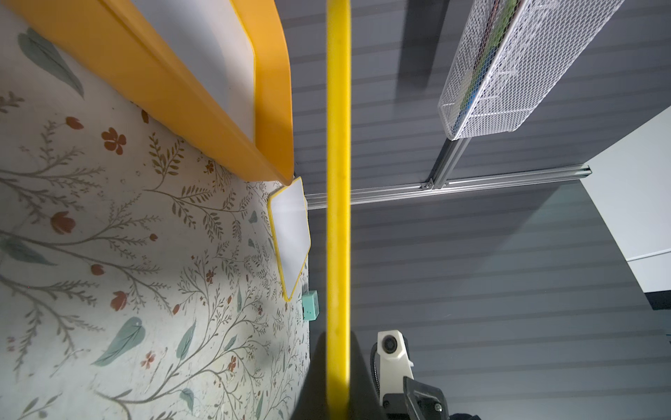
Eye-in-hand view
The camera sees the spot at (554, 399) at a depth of 57.6 cm.
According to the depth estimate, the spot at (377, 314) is 70.0 cm from the camera.
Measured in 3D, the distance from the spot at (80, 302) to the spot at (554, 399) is 90.2 cm.
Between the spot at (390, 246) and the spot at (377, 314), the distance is 20.0 cm.
